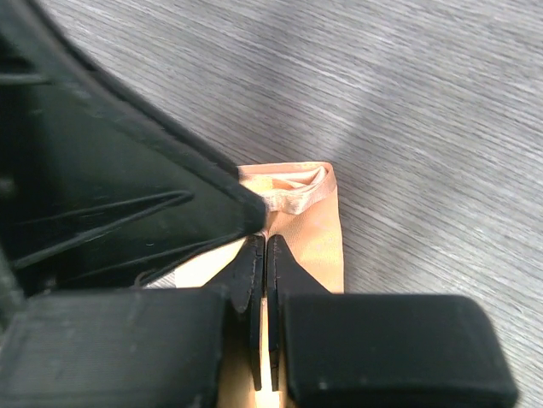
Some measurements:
Between the spot at pixel (196,32) and the spot at pixel (435,141), the one that comes first in depth is the spot at pixel (435,141).
Between the spot at pixel (237,228) and the spot at pixel (326,122), the one that comes first in depth is the spot at pixel (237,228).
Between the spot at pixel (158,254) and the spot at pixel (292,136), the one that comes first in depth is the spot at pixel (158,254).
